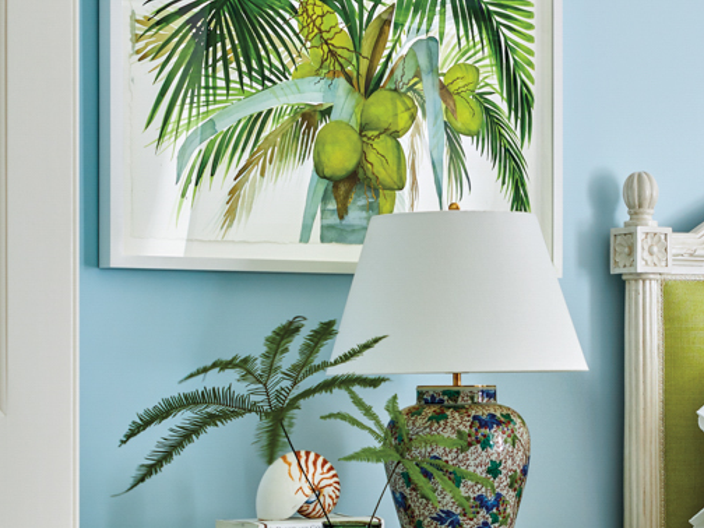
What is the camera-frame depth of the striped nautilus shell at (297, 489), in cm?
229.1
